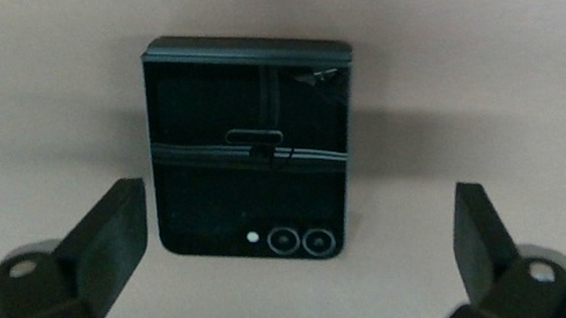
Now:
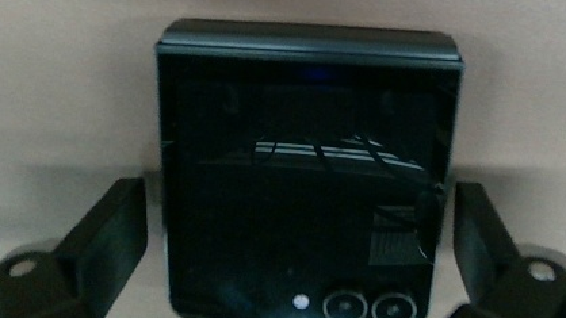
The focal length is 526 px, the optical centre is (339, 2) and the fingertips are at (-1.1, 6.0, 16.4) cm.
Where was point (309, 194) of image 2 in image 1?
[252, 155]
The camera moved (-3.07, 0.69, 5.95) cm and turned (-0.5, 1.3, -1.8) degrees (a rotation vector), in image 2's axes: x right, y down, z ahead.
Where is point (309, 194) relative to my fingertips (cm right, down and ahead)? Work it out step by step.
Same point in image 1: (252, 155)
Lens distortion: small
Corrected for the turn = (252, 155) rotated by (0.5, -1.3, 1.8) degrees = (235, 148)
Shift in x = 235 - 309 = -74 px
Pixels from centre = 235 - 339 = -104 px
Depth = (focal length * move right - pixels from centre * move ahead) / shift = (526 * (-3.07) - (-104) * 5.95) / (-74) = (-1614.82 - (-618.8)) / (-74) = -996.02 / (-74) = 13.5 cm
Right of the camera = (x - centre x) * depth / focal length = (309 - 339) * 13.5 / 526 = -0.8 cm
Down from the camera = (y - centre y) * depth / focal length = (194 - 2) * 13.5 / 526 = 4.9 cm
From the fingertips = (right, down, depth) - fingertips = (-0.8, 4.9, 13.5) - (-1.1, 6.0, 16.4) = (0.3, -1.1, -2.9) cm
Is that point where the fingertips would close? maybe
